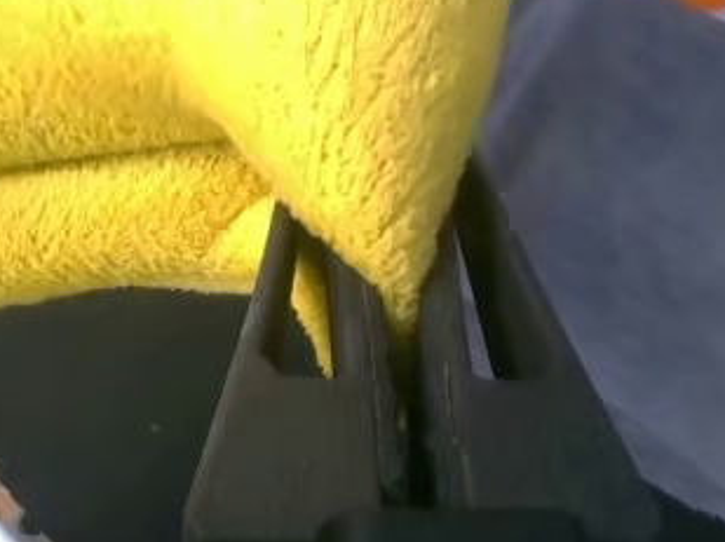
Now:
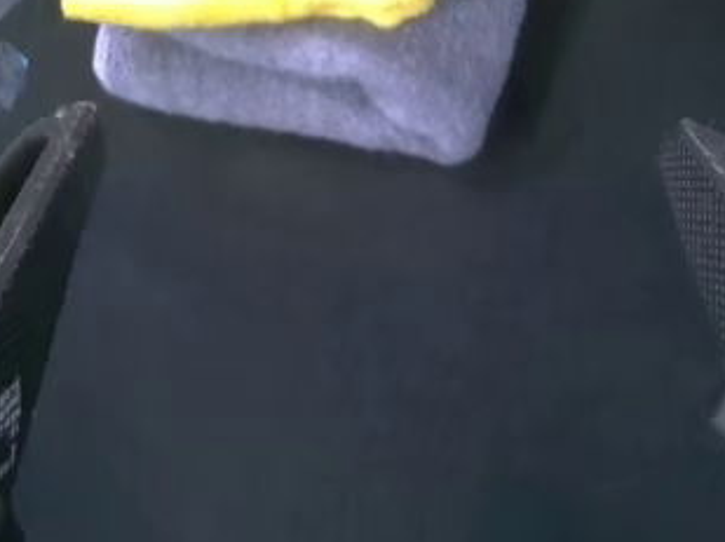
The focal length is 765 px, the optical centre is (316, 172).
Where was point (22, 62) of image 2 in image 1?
hidden
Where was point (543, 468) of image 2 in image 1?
out of view
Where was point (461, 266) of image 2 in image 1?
out of view
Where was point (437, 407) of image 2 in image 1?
out of view
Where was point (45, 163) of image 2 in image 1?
on the gripper
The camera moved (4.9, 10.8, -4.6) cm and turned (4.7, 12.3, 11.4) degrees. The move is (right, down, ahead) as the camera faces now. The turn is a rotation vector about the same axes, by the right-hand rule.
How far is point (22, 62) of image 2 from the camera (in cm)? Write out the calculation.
Same point in image 1: hidden, so can't triangulate
Depth: about 34.1 cm
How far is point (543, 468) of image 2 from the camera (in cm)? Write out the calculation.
Same point in image 1: out of view, so can't triangulate
Depth: about 25.6 cm
